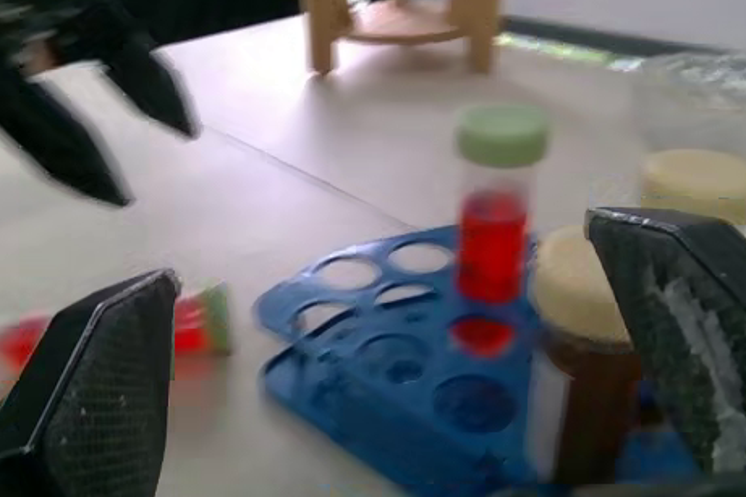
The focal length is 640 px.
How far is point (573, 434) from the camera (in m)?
0.188
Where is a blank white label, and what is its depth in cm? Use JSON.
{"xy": [547, 405], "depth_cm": 19.0}
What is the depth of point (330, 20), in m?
0.669
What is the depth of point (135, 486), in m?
0.077
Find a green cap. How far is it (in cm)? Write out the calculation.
Position in the image: (497, 136)
Opposite edges: (457, 136), (547, 136)
Span in pixels = 547 - 457 = 90 px
Real span ≈ 3.5 cm
Depth = focal length × real span / span in pixels = 640 × 3.5 / 90 = 24.9 cm
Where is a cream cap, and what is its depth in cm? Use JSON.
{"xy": [716, 185], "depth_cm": 19.8}
